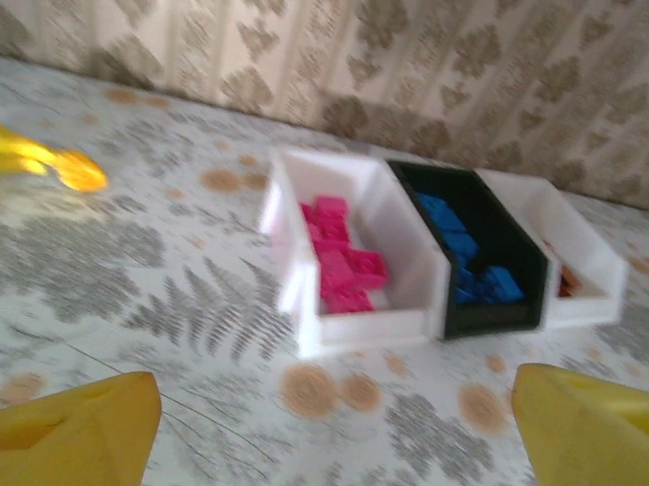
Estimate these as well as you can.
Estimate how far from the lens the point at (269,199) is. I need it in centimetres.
35.4 centimeters

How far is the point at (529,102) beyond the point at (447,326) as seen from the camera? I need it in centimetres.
26.8 centimeters

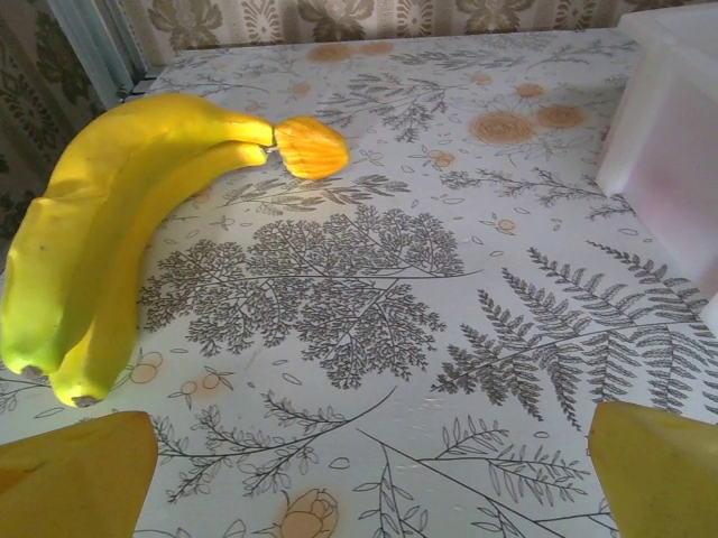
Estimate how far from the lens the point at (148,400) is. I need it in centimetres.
17.3 centimeters

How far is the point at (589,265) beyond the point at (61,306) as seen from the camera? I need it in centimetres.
5.6 centimeters

